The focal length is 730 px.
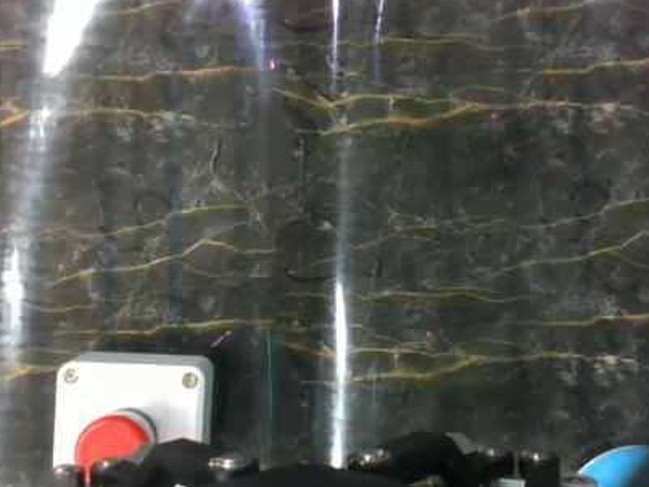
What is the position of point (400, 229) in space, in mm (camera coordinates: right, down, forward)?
(44, -8, 419)

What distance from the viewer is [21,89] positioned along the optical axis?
41.6 centimetres

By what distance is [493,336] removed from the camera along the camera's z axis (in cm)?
42.2

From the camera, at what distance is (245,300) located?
0.419m

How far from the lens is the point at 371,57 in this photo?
0.421 metres

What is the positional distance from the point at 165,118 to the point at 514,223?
8.31 inches

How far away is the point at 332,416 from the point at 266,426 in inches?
1.52

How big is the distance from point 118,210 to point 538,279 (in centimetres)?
24.6

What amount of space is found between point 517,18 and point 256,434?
0.284 metres

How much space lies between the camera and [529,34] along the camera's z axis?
1.392ft

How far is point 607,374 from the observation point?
42.7 centimetres

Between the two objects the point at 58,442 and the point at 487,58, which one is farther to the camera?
the point at 487,58

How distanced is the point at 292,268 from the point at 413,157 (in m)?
0.095

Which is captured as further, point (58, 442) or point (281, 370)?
point (281, 370)

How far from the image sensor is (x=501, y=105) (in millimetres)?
423

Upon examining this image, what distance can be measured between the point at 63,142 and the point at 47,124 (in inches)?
0.54

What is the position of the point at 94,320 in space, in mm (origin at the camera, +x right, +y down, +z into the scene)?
(-132, 44, 418)

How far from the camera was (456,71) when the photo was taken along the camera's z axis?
42.2 centimetres

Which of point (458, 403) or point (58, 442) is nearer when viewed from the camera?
point (58, 442)

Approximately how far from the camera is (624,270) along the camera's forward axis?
1.397ft

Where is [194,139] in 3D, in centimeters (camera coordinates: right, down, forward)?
(-7.5, -6.0, 41.8)
